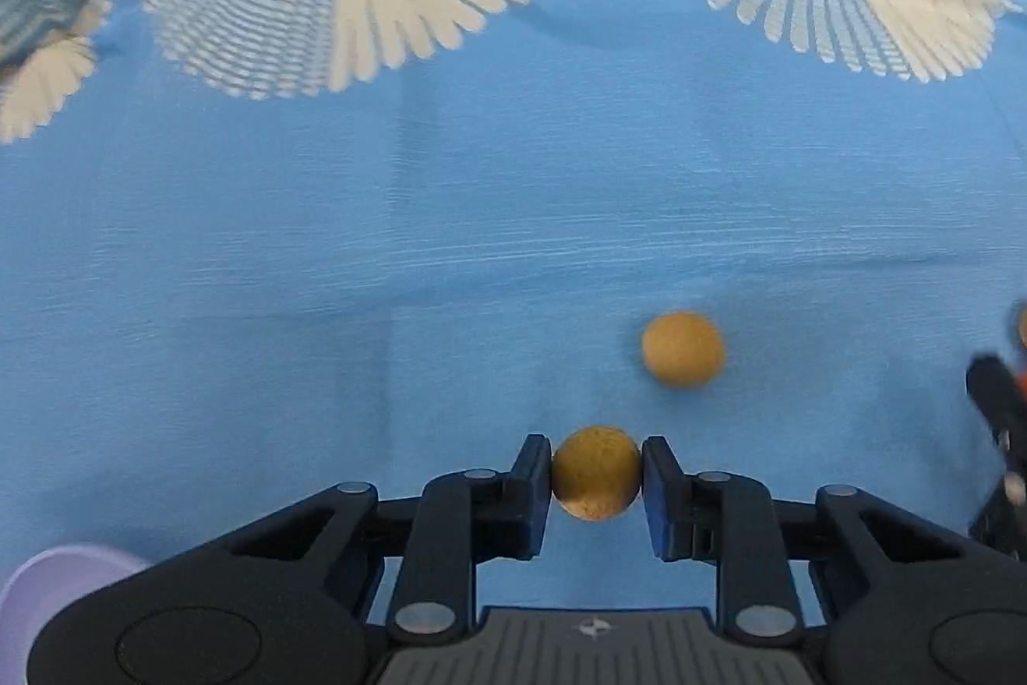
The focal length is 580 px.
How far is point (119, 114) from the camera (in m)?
0.215
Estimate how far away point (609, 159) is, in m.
0.224
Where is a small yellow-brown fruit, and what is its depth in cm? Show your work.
Location: (596, 469)
Edges: (596, 425), (596, 520)
Apparent size = 520 − 425 = 95 px
True size ≈ 2.3 cm
Distance = focal length × true size / apparent size = 580 × 2.3 / 95 = 14.0 cm
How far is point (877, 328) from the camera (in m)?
0.207
